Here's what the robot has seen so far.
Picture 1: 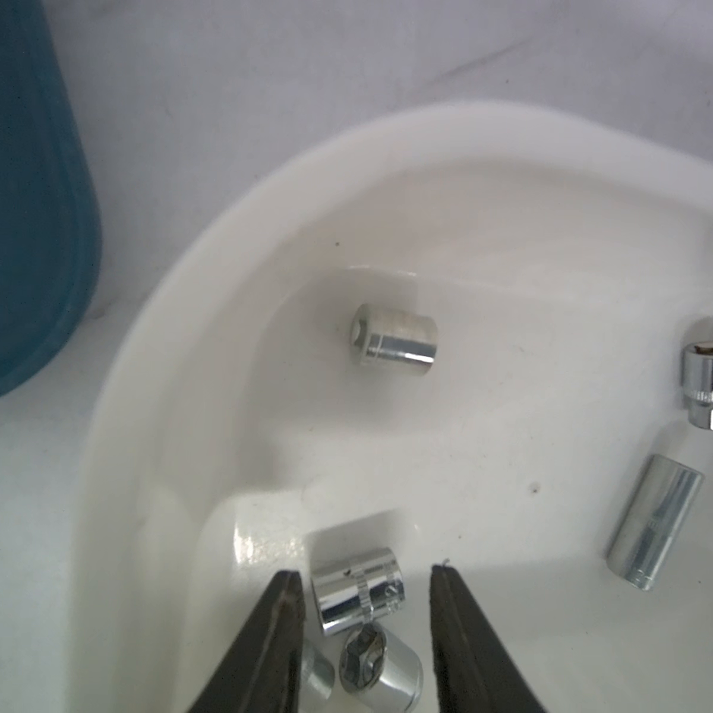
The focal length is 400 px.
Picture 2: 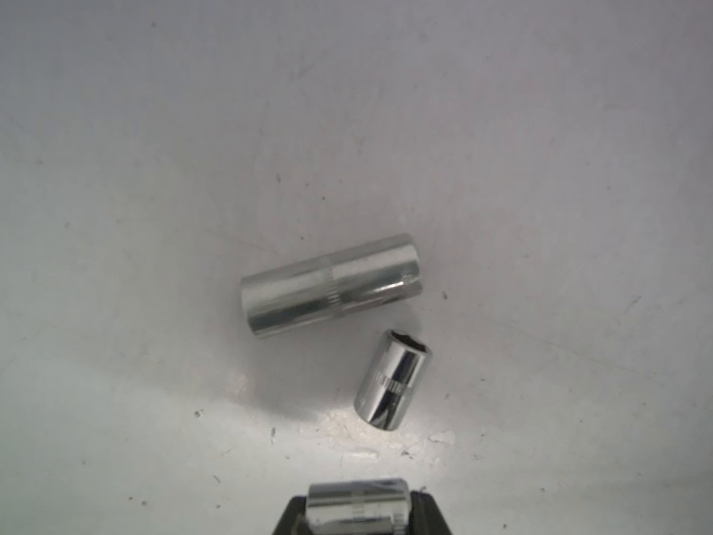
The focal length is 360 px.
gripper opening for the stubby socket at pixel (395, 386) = 1.4 cm
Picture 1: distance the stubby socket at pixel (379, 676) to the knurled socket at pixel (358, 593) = 2.6 cm
